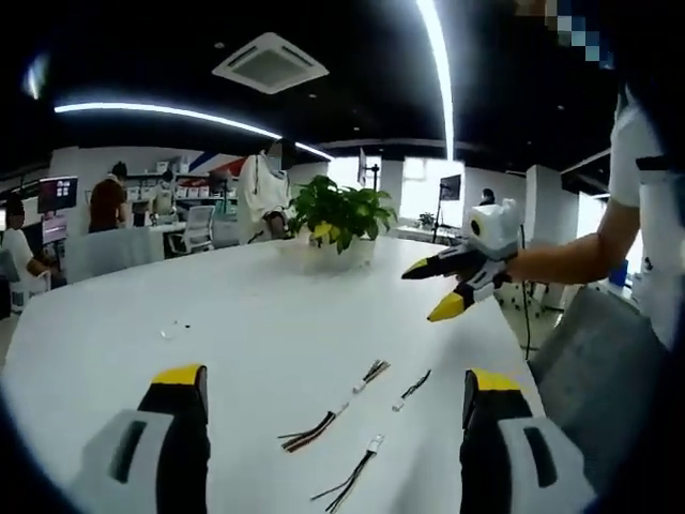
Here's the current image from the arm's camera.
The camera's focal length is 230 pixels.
point column 277, row 238 z distance from camera:
143.0cm
point column 406, row 191 distance from viewpoint:
530.3cm
point column 212, row 314 z distance from camera:
40.2cm
point column 335, row 250 behind point column 270, row 377 (depth):
50.3cm
point column 451, row 383 distance to camera:
25.5cm
distance from camera to point column 216, row 263:
77.4cm
true distance point column 335, row 250 to point column 212, row 314:
46.2cm
